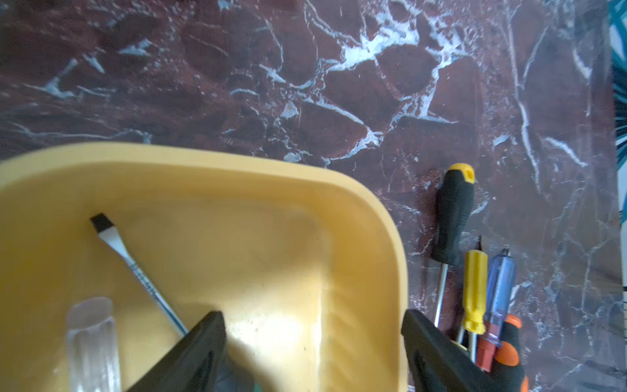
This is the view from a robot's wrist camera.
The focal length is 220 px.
Input: Estimate the camera's range to the spot at x=257, y=343.
A) 139 millimetres B) 74 millimetres C) 39 millimetres
Output: A
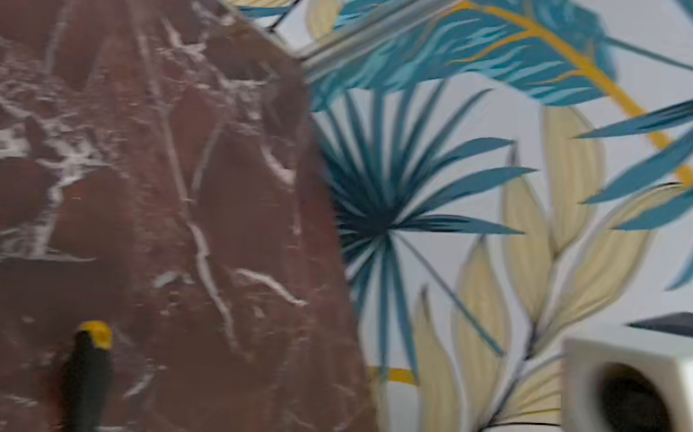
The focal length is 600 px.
Input: Estimate the camera's range to the spot at x=691, y=30.
A) 306 millimetres B) 481 millimetres C) 755 millimetres
Output: C
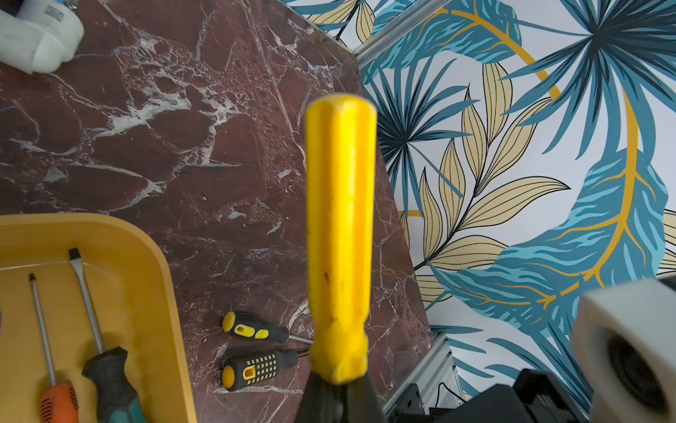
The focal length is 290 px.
Input: Estimate the camera's range to the spot at x=167, y=127.
A) 215 millimetres B) 321 millimetres
Output: B
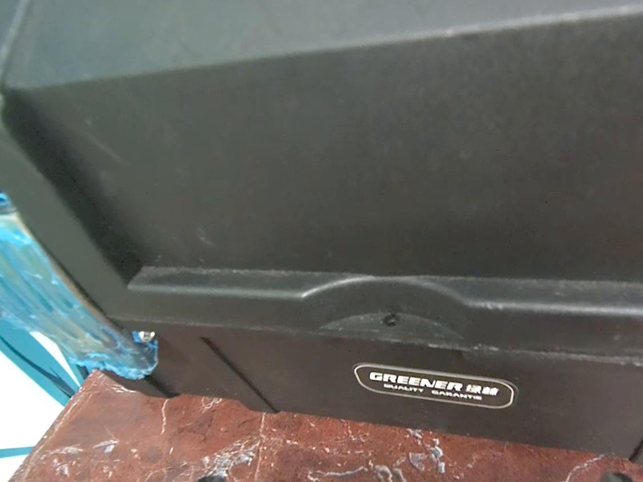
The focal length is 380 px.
Input: Estimate the camera's range to the spot at x=575, y=12.
A) 27 millimetres B) 54 millimetres
Output: B
